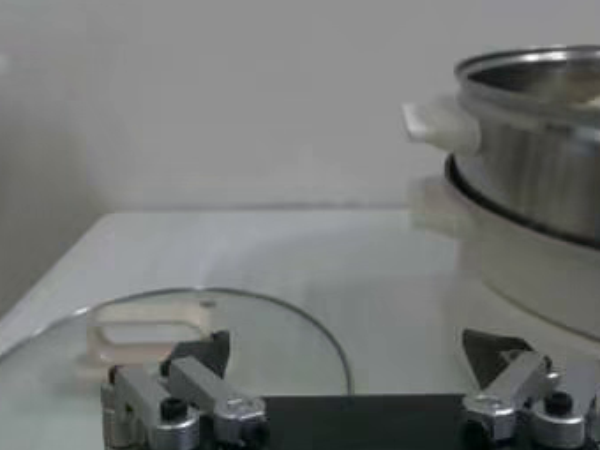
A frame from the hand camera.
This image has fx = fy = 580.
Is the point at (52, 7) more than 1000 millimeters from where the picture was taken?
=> No.
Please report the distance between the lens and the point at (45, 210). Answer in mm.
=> It's about 785 millimeters away.
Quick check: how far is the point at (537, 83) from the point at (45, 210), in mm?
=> Just about 631 millimeters.
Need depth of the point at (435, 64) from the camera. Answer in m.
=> Estimated at 0.675 meters.
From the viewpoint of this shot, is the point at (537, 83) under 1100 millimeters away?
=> Yes.
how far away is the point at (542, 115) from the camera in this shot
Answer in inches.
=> 11.7 inches or so.
